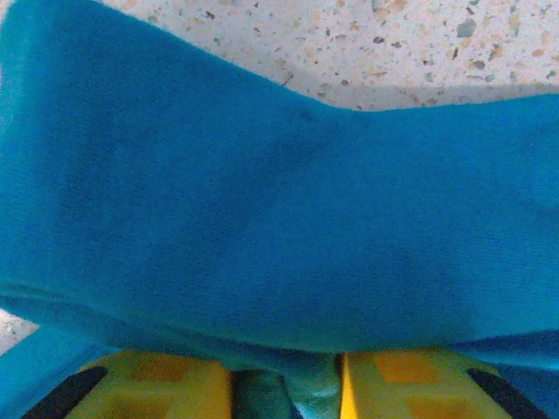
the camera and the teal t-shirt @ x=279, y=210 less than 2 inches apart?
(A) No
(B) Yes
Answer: (A)
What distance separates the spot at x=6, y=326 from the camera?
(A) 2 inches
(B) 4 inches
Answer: (B)
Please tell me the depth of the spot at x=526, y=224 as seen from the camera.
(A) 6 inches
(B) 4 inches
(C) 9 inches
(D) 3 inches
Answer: (D)
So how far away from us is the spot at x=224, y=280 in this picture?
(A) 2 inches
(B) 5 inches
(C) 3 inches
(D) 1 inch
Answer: (C)
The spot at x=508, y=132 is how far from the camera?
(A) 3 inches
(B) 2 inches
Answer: (A)
